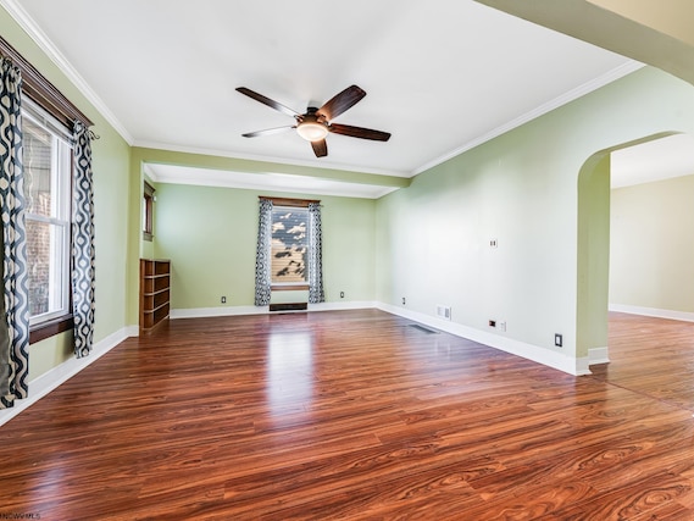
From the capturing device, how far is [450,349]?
12.3 ft

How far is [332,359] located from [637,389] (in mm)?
2697

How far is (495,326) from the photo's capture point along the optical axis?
3802mm

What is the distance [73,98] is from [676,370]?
6190mm

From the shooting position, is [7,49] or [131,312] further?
[131,312]

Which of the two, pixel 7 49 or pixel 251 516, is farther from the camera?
pixel 7 49

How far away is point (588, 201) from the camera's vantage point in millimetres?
2906

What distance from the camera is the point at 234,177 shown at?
5653mm

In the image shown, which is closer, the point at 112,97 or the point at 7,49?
the point at 7,49

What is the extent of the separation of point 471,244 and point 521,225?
0.82 meters

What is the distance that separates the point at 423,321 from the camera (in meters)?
5.27

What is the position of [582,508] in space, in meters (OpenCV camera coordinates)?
(1.01, 1.06, 1.32)

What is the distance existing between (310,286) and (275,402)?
4.26 m

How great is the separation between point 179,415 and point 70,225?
6.94 ft

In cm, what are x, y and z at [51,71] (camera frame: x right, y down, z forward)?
(-232, -149, 249)

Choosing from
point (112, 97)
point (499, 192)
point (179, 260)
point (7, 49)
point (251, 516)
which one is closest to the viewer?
point (251, 516)

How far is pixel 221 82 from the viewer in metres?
2.79

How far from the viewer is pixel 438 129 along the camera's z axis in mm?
3787

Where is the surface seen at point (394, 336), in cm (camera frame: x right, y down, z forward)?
(68, 108, 442)

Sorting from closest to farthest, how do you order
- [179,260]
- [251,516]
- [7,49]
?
[251,516], [7,49], [179,260]

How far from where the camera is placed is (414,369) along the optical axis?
3.07m

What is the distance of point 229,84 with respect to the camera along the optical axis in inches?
111

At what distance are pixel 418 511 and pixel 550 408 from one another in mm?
1506
